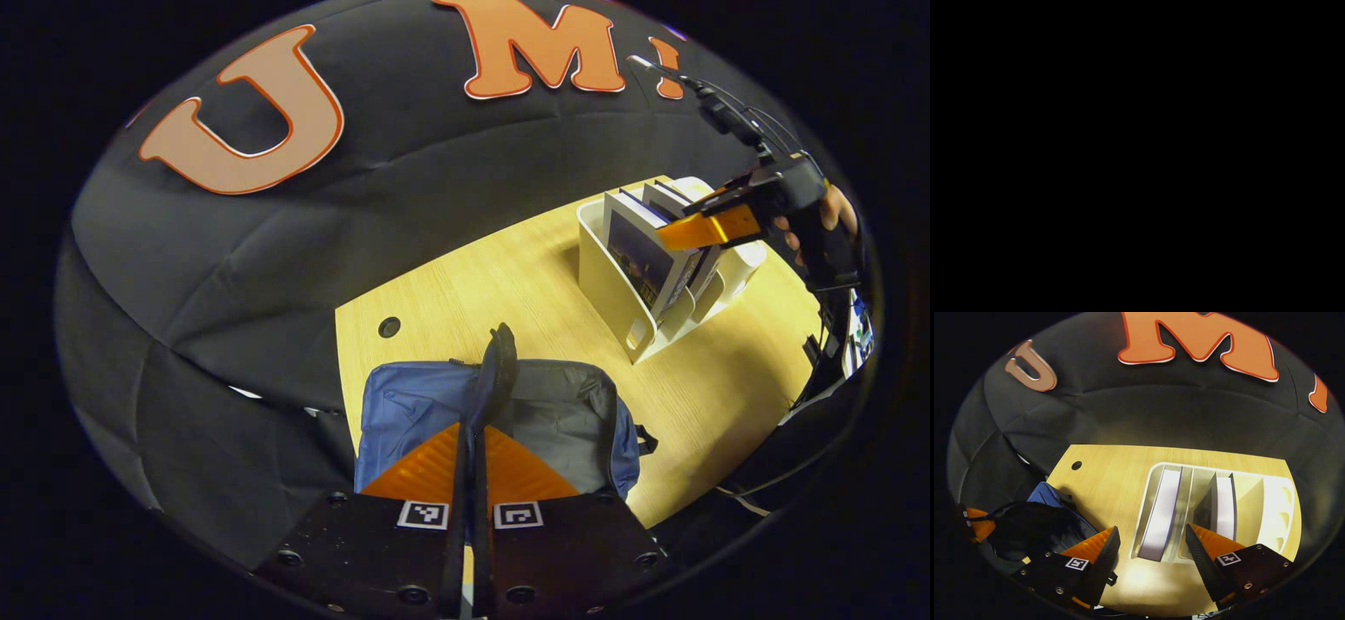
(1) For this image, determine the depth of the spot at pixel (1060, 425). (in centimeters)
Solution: 49.7 centimetres.
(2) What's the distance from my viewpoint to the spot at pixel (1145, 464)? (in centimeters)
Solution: 51.1 centimetres.
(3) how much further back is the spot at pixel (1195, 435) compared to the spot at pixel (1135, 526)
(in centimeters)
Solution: 7.6 centimetres.
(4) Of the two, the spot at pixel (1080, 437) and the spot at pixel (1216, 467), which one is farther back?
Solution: The spot at pixel (1080, 437).
